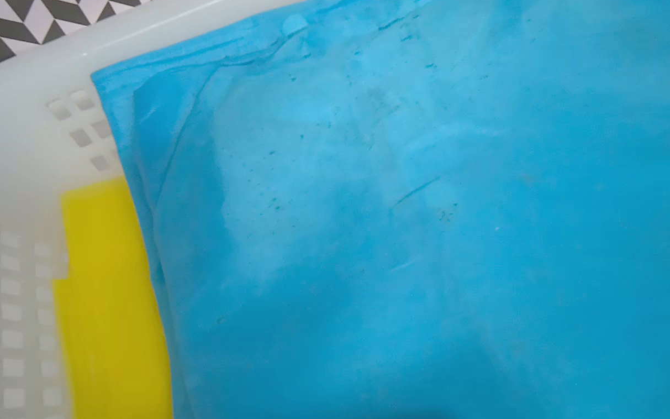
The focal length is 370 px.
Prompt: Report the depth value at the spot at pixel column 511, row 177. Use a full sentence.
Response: In camera coordinates, the spot at pixel column 511, row 177 has a depth of 13.6cm.

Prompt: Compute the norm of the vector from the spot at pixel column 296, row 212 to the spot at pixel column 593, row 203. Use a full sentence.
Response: The estimated distance from the spot at pixel column 593, row 203 to the spot at pixel column 296, row 212 is 9.5cm.

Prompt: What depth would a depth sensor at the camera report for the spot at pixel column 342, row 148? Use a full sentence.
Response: The camera sees the spot at pixel column 342, row 148 at a depth of 14.2cm.

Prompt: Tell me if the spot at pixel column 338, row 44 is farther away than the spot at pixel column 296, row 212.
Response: yes

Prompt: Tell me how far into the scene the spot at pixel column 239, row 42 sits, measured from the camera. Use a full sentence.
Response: Seen from the camera, the spot at pixel column 239, row 42 lies at a depth of 16.4cm.

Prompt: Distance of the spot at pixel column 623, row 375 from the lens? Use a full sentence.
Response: The estimated depth of the spot at pixel column 623, row 375 from the camera is 11.3cm.

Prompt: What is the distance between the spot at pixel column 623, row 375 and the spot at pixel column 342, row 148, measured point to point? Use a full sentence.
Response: The distance of the spot at pixel column 623, row 375 from the spot at pixel column 342, row 148 is about 10.4cm.

